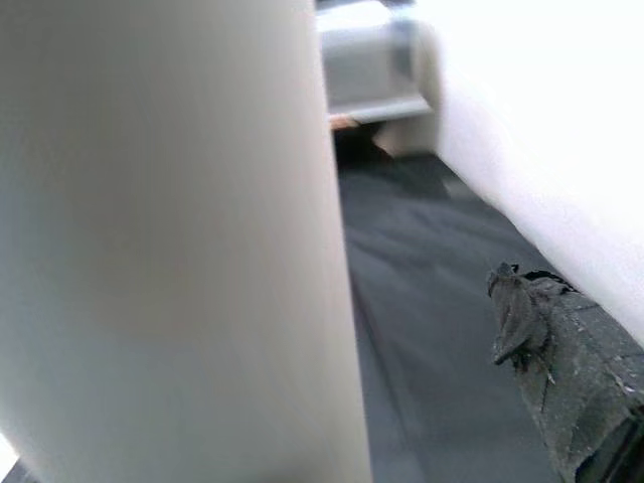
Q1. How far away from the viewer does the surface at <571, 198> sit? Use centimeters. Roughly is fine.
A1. 40cm

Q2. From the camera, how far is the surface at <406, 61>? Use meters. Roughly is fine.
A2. 0.66m

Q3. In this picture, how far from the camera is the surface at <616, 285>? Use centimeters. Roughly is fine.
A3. 37cm

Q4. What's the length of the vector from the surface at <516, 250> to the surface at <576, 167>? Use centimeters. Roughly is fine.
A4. 10cm

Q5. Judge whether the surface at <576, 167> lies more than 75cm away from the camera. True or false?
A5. false

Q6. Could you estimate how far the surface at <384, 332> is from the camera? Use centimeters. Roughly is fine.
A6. 35cm

